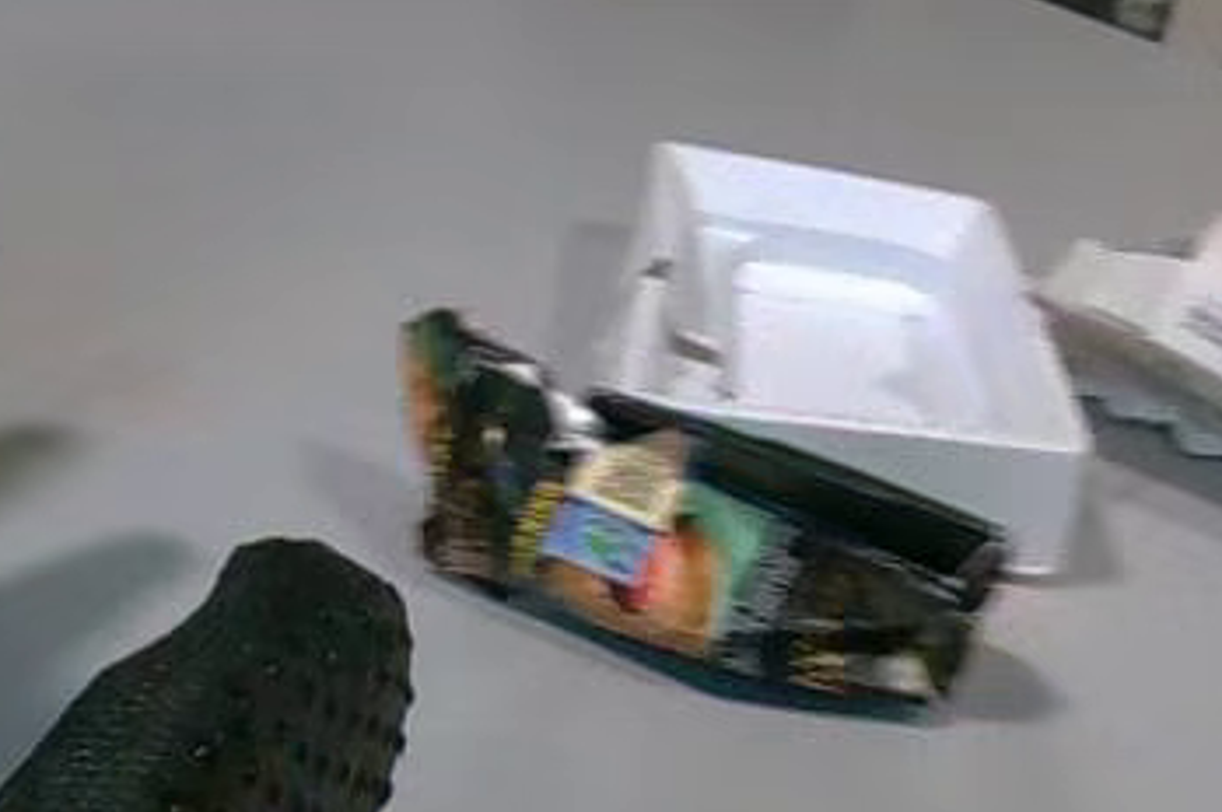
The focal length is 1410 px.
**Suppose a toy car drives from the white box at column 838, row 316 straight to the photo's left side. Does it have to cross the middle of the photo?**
yes

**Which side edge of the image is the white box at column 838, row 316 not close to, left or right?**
left

